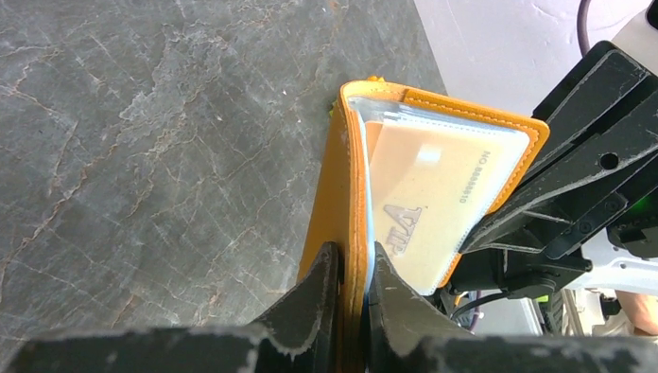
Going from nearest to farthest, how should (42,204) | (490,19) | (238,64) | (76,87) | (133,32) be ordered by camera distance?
(42,204)
(76,87)
(133,32)
(238,64)
(490,19)

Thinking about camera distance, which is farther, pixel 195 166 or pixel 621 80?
pixel 195 166

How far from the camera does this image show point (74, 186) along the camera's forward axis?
0.185m

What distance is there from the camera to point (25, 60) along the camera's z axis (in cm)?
18.1

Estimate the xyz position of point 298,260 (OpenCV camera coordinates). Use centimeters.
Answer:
(-2.1, 5.2, 28.9)

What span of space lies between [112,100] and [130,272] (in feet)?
0.273

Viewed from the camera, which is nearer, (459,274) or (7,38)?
(7,38)

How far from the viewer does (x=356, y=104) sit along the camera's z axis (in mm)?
134

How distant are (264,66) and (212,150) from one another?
3.41 inches

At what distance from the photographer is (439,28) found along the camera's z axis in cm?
63.7

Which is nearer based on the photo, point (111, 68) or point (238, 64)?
point (111, 68)

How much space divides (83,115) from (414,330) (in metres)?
0.186

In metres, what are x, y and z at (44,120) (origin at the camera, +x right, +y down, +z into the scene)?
(-0.120, -0.028, 0.182)

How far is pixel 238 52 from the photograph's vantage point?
28.4cm

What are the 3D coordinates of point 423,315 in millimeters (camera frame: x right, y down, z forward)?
(19, 26, 80)

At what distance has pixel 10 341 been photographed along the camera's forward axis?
0.513ft

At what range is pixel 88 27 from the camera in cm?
20.5

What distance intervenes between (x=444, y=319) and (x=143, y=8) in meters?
0.232

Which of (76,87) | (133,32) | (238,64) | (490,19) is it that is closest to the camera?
(76,87)

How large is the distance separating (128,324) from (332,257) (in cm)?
12.2

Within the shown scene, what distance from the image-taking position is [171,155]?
227 mm

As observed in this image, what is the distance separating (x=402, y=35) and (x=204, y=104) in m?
0.368

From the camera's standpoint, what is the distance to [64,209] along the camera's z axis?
0.590 feet
